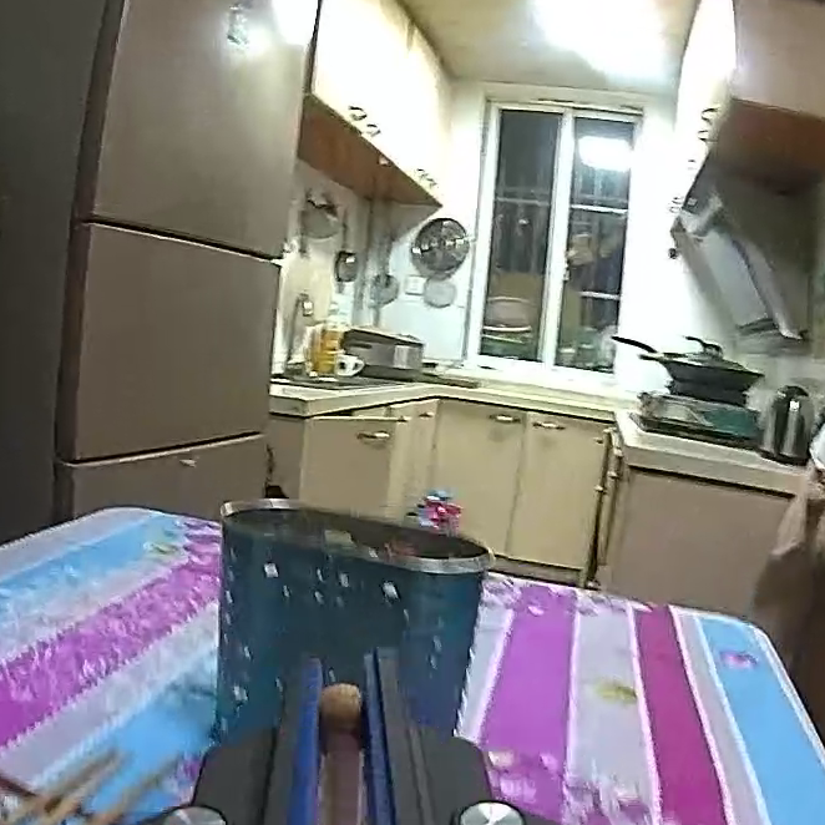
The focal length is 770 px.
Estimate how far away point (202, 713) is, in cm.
47.7
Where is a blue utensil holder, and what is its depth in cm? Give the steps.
Pixel: (335, 590)
Endpoints: (219, 619), (475, 627)
Apparent size = sqrt((475 - 219)^2 + (627 - 619)^2) = 256 px
True size ≈ 14.2 cm
Depth = focal length * true size / apparent size = 770 * 14.2 / 256 = 42.7 cm
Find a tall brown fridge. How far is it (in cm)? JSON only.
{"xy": [114, 55], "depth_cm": 92.6}
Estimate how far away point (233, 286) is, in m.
1.326
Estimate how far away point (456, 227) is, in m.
3.528
